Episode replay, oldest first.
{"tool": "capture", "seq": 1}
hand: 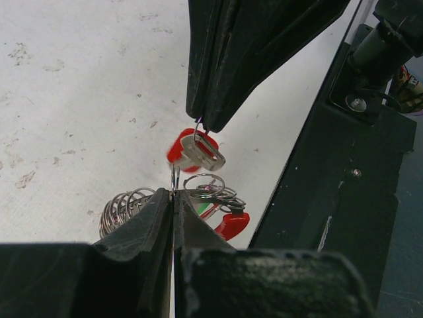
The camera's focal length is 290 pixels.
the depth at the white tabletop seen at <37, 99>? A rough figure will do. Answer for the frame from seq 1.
Approximately 31 cm.

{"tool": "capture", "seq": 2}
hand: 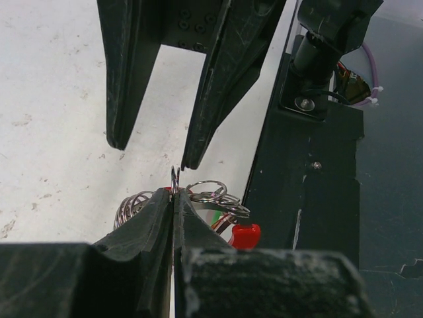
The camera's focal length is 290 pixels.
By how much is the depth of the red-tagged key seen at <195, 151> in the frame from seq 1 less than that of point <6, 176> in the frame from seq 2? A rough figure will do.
16 cm.

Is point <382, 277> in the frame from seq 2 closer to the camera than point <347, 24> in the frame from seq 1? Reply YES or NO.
YES.

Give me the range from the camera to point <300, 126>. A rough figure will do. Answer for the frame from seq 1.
Approximately 38 cm.

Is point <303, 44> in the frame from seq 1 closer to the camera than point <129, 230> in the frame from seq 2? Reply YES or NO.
NO.

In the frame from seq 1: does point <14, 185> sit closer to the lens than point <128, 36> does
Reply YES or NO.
YES.

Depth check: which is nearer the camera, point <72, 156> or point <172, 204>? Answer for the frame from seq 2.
Point <172, 204>.

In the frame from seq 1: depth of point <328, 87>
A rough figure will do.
Approximately 42 cm.

